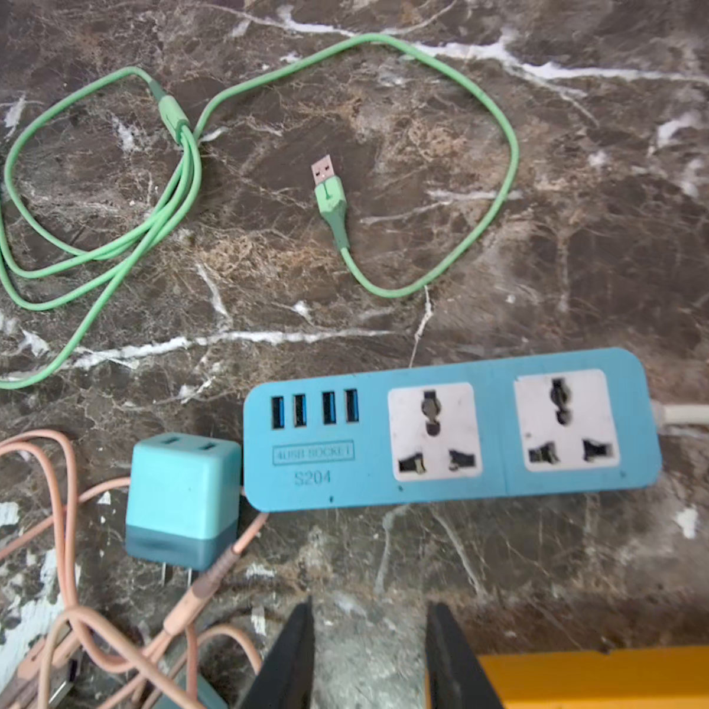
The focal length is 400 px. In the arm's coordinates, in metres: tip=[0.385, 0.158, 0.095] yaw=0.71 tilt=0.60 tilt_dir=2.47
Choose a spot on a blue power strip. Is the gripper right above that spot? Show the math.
Blue power strip: pixel (540, 424)
Going straight down, the gripper lands at: (394, 500)
Offset right in the image: about 0.058 m
Offset up in the image: about 0.033 m
Image right, in the arm's axes = (cos(yaw), sin(yaw)) = (cos(0.71), sin(0.71)) = (0.758, 0.652)
Image up, in the arm's axes = (-sin(yaw), cos(yaw)) = (-0.652, 0.758)
Move = offset right * image right + offset up * image up = 0.058 * (0.758, 0.652) + 0.033 * (-0.652, 0.758) = (0.022, 0.063) m
New position = tip + move = (0.385, 0.158) + (0.022, 0.063) = (0.407, 0.221) m
Distance to move = sqrt(0.022^2 + 0.063^2) = 0.067 m
Lined up (within 0.02 m)? 0.067 >= 0.02, so no
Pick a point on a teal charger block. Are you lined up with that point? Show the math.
Teal charger block: pixel (181, 515)
Going straight down, the gripper lands at: (394, 500)
Offset right in the image: about -0.086 m
Offset up in the image: about -0.003 m
Image right, in the arm's axes = (cos(yaw), sin(yaw)) = (cos(0.71), sin(0.71)) = (0.758, 0.652)
Image up, in the arm's axes = (-sin(yaw), cos(yaw)) = (-0.652, 0.758)
Move = offset right * image right + offset up * image up = -0.086 * (0.758, 0.652) + (-0.003) * (-0.652, 0.758) = (-0.063, -0.058) m
New position = tip + move = (0.385, 0.158) + (-0.063, -0.058) = (0.322, 0.100) m
Distance to move = sqrt((-0.063)^2 + (-0.058)^2) = 0.086 m
Lined up (within 0.02 m)? 0.086 >= 0.02, so no
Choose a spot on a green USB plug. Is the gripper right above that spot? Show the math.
Green USB plug: pixel (327, 183)
Going straight down, the gripper lands at: (394, 500)
Offset right in the image: about -0.035 m
Offset up in the image: about 0.146 m
Image right, in the arm's axes = (cos(yaw), sin(yaw)) = (cos(0.71), sin(0.71)) = (0.758, 0.652)
Image up, in the arm's axes = (-sin(yaw), cos(yaw)) = (-0.652, 0.758)
Move = offset right * image right + offset up * image up = -0.035 * (0.758, 0.652) + 0.146 * (-0.652, 0.758) = (-0.122, 0.088) m
New position = tip + move = (0.385, 0.158) + (-0.122, 0.088) = (0.263, 0.246) m
Distance to move = sqrt((-0.122)^2 + 0.088^2) = 0.150 m
Lined up (within 0.02 m)? 0.150 >= 0.02, so no
